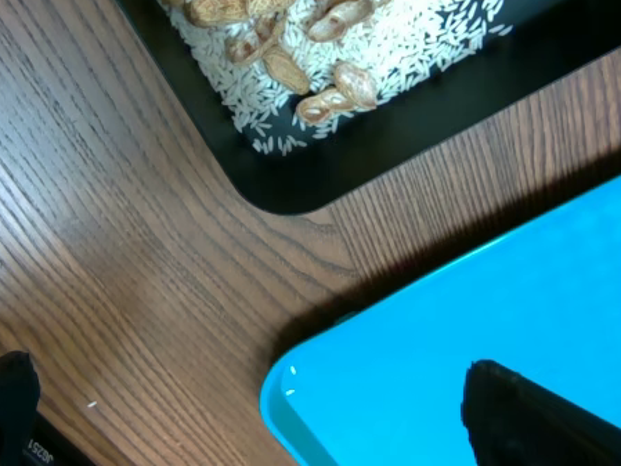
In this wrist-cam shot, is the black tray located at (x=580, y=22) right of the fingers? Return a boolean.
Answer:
True
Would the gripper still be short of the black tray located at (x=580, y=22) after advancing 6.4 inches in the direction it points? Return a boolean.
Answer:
False
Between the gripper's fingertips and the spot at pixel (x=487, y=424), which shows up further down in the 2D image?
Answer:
The spot at pixel (x=487, y=424)
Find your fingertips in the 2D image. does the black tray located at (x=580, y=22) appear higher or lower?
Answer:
Higher
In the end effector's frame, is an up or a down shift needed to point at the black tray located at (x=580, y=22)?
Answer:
Up
